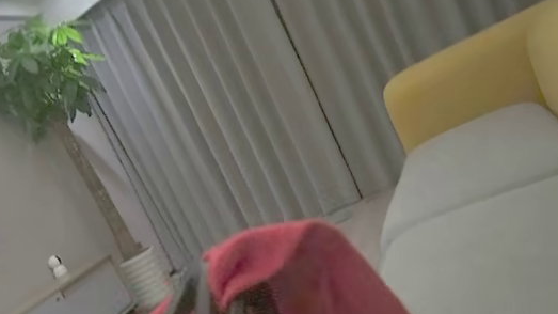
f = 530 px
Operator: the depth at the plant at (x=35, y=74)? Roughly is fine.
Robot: around 3.1 m
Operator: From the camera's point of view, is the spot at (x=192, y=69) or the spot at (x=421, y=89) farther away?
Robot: the spot at (x=192, y=69)
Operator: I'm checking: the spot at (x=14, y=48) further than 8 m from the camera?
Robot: no
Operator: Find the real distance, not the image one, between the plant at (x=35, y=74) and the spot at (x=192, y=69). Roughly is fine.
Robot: around 1.1 m
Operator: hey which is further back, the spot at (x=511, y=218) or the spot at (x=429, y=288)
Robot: the spot at (x=511, y=218)
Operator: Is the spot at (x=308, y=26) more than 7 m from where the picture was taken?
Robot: no
